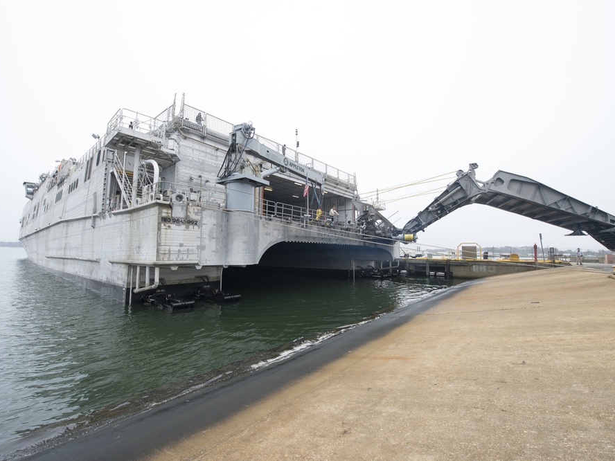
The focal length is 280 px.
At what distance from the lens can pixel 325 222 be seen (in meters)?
23.5

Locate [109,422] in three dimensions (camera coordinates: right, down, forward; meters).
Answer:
(-3.58, 3.48, 5.18)

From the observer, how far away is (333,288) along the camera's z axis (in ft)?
78.7

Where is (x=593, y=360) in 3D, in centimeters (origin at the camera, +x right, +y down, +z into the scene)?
(441, 201, 423)

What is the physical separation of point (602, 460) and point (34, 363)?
12236 mm

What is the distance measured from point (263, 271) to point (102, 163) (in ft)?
74.2

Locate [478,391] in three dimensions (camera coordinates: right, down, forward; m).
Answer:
(2.48, 2.32, 4.01)

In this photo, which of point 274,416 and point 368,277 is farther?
point 368,277

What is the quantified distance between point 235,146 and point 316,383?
50.3 ft

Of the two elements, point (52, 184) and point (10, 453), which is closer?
point (10, 453)

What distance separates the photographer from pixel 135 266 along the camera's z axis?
16.6 metres

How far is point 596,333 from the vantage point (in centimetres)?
534

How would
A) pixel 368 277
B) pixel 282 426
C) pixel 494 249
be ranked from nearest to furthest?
pixel 282 426 → pixel 368 277 → pixel 494 249

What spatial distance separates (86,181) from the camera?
23.6m

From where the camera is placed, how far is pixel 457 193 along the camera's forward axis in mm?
24971

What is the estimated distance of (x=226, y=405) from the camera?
5195mm

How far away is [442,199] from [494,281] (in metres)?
8.59

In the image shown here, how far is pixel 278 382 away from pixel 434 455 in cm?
393

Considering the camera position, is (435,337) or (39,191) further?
(39,191)

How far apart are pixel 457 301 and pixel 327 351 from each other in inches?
347

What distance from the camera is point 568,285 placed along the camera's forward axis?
11266 mm

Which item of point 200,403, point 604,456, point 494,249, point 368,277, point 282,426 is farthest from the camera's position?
point 494,249

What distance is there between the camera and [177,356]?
888 cm
